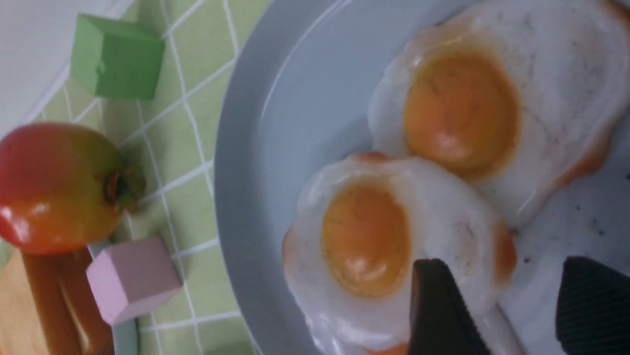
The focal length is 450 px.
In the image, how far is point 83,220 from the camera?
9.98 inches

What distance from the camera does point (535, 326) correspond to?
0.14m

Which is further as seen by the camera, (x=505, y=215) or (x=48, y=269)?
(x=48, y=269)

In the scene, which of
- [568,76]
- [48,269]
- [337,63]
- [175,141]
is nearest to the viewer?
[568,76]

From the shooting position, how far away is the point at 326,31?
0.591 feet

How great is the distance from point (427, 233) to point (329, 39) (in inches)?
3.50

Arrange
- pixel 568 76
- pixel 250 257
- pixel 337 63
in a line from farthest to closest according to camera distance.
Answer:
pixel 250 257 → pixel 337 63 → pixel 568 76

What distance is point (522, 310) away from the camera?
143mm

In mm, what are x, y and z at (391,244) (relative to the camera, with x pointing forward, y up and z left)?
(151, -20, -23)

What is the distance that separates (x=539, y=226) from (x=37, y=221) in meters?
0.24

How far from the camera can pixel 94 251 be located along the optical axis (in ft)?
0.98

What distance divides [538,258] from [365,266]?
5.5 cm

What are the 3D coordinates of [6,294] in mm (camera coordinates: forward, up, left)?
(329, -80, 234)

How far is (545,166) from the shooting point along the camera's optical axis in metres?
0.13

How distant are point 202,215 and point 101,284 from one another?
7.2 centimetres

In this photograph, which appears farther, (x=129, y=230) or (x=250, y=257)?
(x=129, y=230)

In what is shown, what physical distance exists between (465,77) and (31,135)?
23.3 cm

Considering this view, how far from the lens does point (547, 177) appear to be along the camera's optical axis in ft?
0.43

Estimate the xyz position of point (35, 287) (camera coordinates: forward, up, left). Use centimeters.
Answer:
(29.1, -6.6, 18.7)

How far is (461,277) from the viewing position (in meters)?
0.14

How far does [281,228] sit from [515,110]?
116 millimetres

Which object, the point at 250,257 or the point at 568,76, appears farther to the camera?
the point at 250,257

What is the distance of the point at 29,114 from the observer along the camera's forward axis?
1.287 feet
